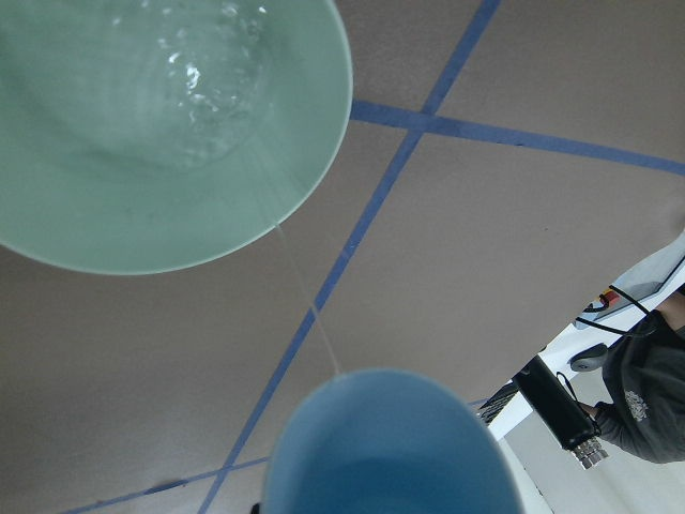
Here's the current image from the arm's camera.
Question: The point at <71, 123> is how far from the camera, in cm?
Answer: 17.4 cm.

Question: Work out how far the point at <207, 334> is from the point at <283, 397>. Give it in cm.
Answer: 13.5 cm.

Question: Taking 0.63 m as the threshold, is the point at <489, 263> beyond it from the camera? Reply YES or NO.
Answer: NO.

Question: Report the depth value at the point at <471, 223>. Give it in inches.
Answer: 13.4 in.

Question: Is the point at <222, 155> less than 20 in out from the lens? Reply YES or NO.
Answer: YES.

